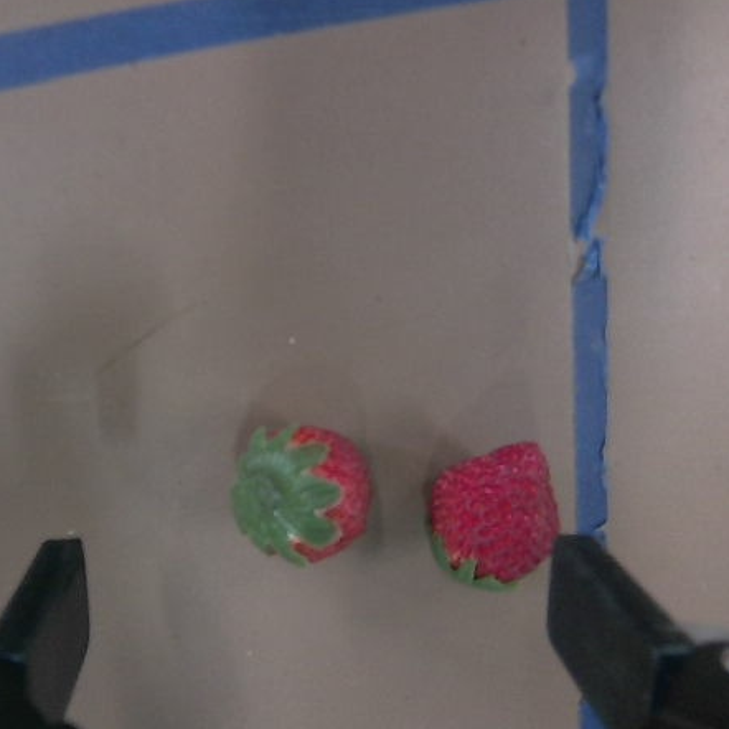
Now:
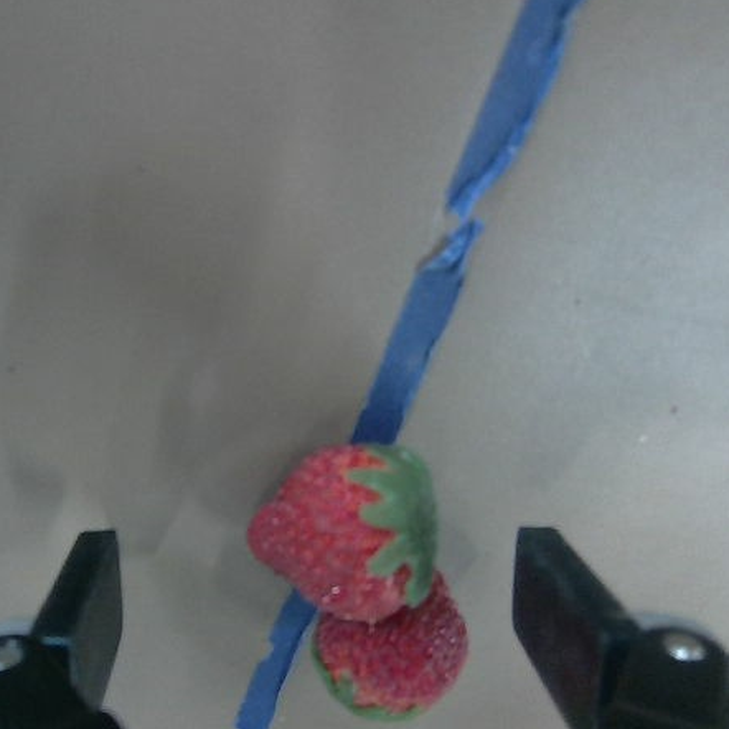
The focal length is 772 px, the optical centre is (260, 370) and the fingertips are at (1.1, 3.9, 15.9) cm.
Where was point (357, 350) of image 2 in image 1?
[554, 353]
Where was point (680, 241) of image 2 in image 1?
out of view
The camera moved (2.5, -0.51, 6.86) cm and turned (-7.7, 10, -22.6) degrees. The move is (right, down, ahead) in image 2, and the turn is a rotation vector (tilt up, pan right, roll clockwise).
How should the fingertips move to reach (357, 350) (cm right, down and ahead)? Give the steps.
Match in image 1: (554, 353)
Lens distortion: small
Without the rotation = (554, 353) rotated by (7.7, -10, 22.6) degrees = (416, 338)
Shift in x = 416 - 357 = 59 px
Pixels from centre = 416 - 260 = 156 px
Depth = (focal length * move right - pixels from centre * move ahead) / shift = (772 * 2.5 - 156 * 6.86) / 59 = (1930 - 1070.16) / 59 = 859.84 / 59 = 14.6 cm
Right of the camera = (x - centre x) * depth / focal length = (357 - 260) * 14.6 / 772 = 1.8 cm
Down from the camera = (y - centre y) * depth / focal length = (350 - 370) * 14.6 / 772 = -0.4 cm
From the fingertips = (right, down, depth) - fingertips = (1.8, -0.4, 14.6) - (1.1, 3.9, 15.9) = (0.7, -4.3, -1.3) cm
Between the fingers? no
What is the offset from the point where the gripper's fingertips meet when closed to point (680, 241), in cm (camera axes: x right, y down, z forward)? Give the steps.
Match in image 1: out of view, so can't triangulate
Depth ~ 14.0 cm
Right of the camera = (x - centre x) * depth / focal length = (680 - 260) * 14.0 / 772 = 7.6 cm
Down from the camera = (y - centre y) * depth / focal length = (241 - 370) * 14.0 / 772 = -2.3 cm
From the fingertips = (right, down, depth) - fingertips = (7.6, -2.3, 14.0) - (1.1, 3.9, 15.9) = (6.5, -6.2, -1.9) cm
Between the fingers? no
